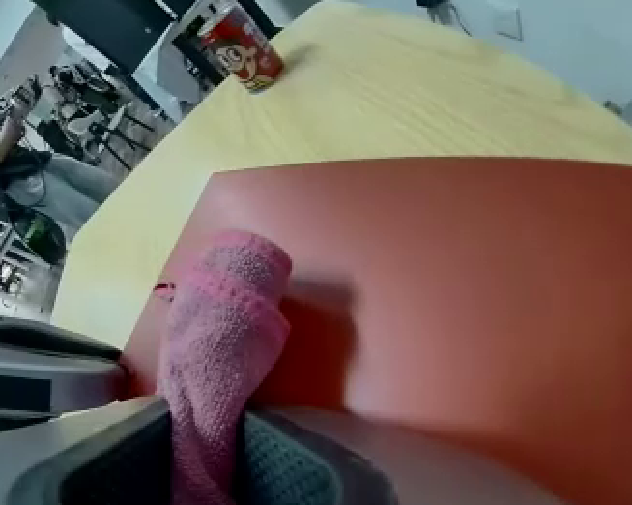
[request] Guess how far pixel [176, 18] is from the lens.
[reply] 94.4 centimetres
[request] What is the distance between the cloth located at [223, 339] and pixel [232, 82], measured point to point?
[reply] 37.4 centimetres
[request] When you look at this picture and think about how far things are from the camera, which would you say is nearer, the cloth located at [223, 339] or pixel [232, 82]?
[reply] the cloth located at [223, 339]
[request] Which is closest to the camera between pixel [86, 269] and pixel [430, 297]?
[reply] pixel [430, 297]
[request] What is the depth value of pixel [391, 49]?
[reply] 22.4 centimetres
